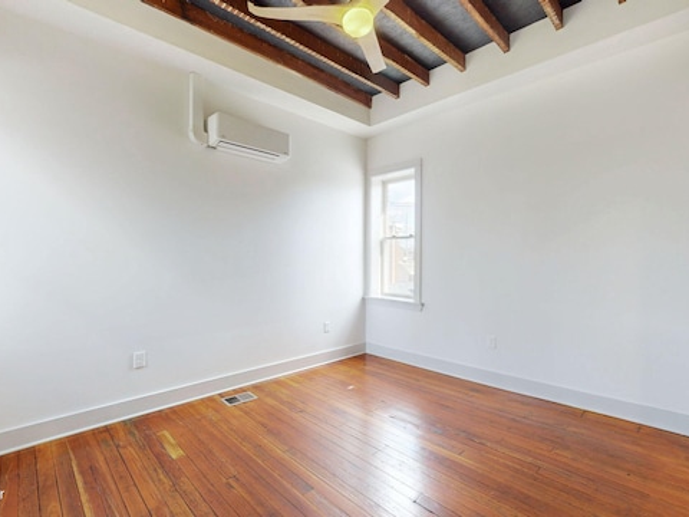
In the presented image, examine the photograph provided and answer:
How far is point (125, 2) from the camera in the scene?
227 cm

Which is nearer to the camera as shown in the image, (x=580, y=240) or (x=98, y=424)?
(x=98, y=424)

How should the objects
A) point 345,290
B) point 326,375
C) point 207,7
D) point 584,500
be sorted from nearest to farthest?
point 584,500
point 207,7
point 326,375
point 345,290

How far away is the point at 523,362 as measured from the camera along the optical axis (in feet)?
10.5

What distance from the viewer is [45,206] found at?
7.24 feet

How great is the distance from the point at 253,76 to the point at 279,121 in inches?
23.6

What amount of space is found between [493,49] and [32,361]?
4.09m

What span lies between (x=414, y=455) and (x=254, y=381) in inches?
67.7

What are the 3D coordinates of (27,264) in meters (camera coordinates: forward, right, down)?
(2.15, -1.97, 0.04)

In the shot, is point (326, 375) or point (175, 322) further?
point (326, 375)

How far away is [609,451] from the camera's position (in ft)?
7.46

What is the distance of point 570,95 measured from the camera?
2.96m

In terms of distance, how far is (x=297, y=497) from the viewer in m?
1.79

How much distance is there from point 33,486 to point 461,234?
11.7ft

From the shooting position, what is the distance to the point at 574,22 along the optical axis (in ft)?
8.83

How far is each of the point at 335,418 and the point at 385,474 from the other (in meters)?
0.73

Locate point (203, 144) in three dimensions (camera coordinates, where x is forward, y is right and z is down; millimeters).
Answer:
(2951, -1184, -948)

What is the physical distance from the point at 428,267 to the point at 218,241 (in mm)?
2114

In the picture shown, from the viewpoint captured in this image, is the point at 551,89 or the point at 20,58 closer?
the point at 20,58

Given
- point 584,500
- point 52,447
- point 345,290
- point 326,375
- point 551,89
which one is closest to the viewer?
point 584,500

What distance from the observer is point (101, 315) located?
2.45 metres

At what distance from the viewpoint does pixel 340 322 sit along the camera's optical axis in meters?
4.20

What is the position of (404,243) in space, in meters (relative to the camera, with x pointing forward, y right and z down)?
(4.35, 0.69, -0.18)
